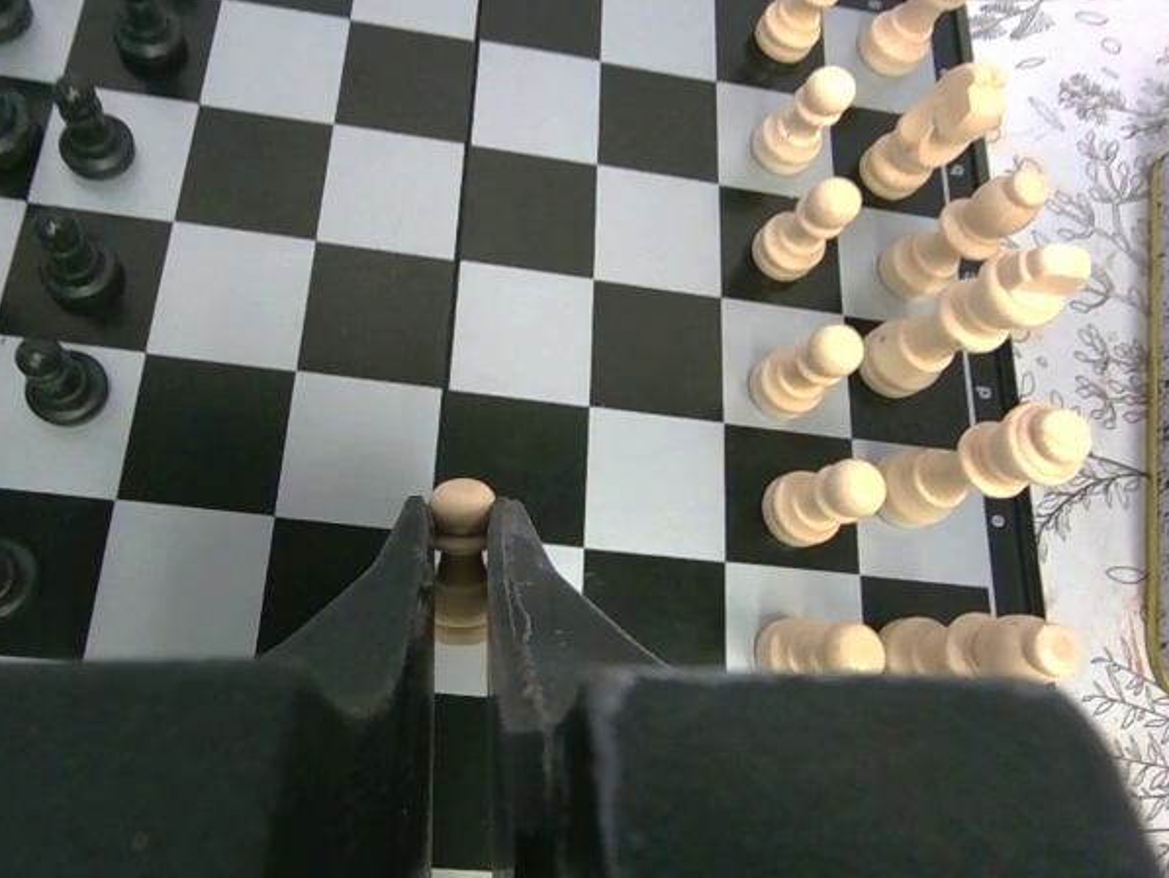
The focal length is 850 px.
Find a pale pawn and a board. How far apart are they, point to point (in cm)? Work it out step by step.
Pale pawn: at (790, 242), depth ~ 19.8 cm
Board: at (443, 200), depth ~ 19.9 cm
Gap across the image ~ 8.2 cm
Depth gap = 19.9 - 19.8 = 0.1 cm
Distance = sqrt(gap across the image**2 + depth gap**2) = sqrt(8.2**2 + 0.1**2) = 8.2 cm
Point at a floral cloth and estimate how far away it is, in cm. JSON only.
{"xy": [1136, 26], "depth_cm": 27.6}
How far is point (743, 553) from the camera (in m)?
0.18
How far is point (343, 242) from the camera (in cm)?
19.2
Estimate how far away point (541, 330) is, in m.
0.19
